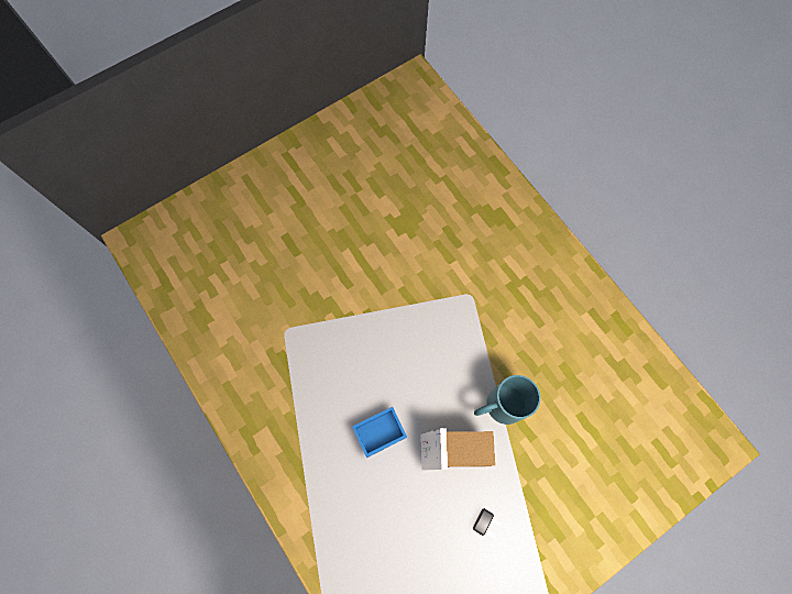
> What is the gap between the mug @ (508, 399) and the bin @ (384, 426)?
12.8 centimeters
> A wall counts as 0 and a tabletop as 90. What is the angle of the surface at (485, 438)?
90 deg
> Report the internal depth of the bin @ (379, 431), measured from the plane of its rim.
2.7 centimeters
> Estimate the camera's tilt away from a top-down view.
18 deg
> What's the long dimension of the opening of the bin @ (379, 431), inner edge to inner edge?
7.3 centimeters
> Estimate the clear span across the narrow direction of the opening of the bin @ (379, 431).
5.1 centimeters
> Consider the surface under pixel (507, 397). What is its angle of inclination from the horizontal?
0 deg
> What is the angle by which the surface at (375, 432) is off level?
0 deg
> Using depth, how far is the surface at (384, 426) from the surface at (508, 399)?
24.2 centimeters
